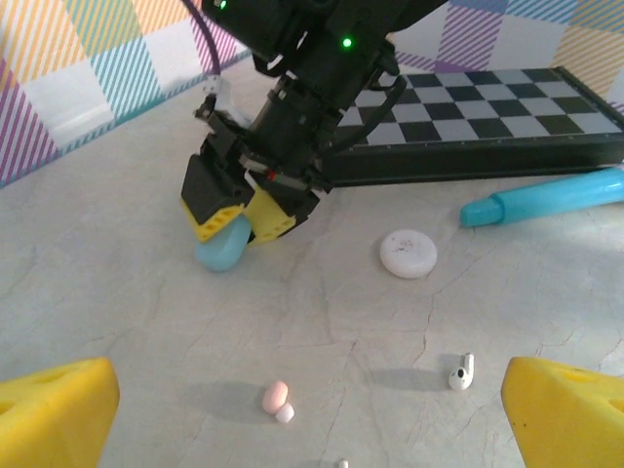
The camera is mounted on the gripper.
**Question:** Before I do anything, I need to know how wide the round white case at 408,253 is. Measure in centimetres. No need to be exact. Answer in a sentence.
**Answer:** Measured across, the round white case at 408,253 comes to 5 cm.

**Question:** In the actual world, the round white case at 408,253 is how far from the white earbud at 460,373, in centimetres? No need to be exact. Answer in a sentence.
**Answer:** The Euclidean distance from the round white case at 408,253 to the white earbud at 460,373 measures 10 cm.

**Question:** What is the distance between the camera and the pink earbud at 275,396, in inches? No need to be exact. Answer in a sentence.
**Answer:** Measured from the camera, the pink earbud at 275,396 is 10 in away.

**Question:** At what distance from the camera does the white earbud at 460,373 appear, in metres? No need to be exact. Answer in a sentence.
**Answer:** In this image, the depth of the white earbud at 460,373 is roughly 0.27 m.

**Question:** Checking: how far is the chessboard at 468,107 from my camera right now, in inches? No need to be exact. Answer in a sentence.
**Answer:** The chessboard at 468,107 appears at a camera distance of 18 in.

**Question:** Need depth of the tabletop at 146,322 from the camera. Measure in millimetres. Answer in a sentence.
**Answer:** Relative to the camera, the tabletop at 146,322 sits at a depth of 310 mm.

